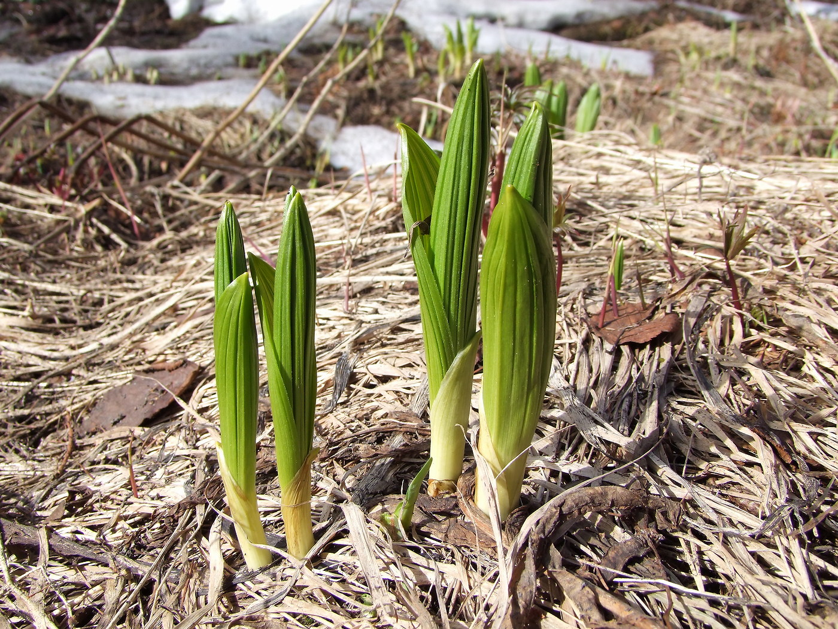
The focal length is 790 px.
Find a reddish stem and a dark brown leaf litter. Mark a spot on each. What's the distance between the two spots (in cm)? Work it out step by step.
Reddish stem: at (494, 187), depth ≈ 39.9 cm
Dark brown leaf litter: at (140, 396), depth ≈ 40.0 cm
Offset in the image plane ≈ 20.7 cm
Depth offset = 40.0 − 39.9 = 0.1 cm
Straight-line distance = √(offset in the image plane² + depth offset²) = √(20.7² + 0.1²) = 20.7 cm
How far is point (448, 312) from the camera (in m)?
0.27
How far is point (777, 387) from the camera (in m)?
0.33
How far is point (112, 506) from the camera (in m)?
0.35
